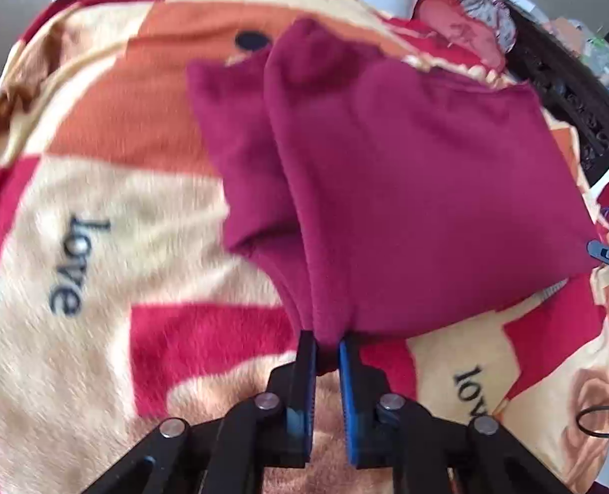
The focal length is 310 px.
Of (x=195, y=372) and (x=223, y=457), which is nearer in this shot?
(x=223, y=457)

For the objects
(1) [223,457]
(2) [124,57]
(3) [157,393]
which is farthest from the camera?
(2) [124,57]

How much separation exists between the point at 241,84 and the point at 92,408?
20.9 centimetres

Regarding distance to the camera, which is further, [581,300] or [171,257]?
[581,300]

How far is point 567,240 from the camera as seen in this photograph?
7.75 inches

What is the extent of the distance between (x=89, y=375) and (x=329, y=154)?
17.1 cm

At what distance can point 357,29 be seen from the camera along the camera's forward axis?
28.7 cm

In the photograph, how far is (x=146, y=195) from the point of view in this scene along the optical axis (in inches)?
6.12

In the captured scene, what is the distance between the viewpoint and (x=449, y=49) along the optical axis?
1.353ft

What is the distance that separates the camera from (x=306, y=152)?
0.539ft

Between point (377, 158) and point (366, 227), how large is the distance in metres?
0.052

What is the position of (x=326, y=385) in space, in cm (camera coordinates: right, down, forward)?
(1.1, 7.1, 14.6)

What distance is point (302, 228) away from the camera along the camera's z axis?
0.148m

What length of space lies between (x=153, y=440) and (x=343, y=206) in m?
0.137

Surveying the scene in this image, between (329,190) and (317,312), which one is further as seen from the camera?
(329,190)

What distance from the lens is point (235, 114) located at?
0.170m

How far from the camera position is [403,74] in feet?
0.764

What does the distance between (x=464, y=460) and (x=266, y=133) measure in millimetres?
174

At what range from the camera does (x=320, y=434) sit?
12.8cm

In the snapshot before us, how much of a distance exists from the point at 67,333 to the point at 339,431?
14.0cm

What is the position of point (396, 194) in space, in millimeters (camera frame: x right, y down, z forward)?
(54, -32, 175)

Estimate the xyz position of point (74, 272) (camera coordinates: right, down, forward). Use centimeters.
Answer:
(-11.3, 1.1, 11.9)

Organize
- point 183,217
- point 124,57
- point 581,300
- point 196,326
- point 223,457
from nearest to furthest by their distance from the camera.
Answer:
point 223,457 < point 196,326 < point 183,217 < point 124,57 < point 581,300
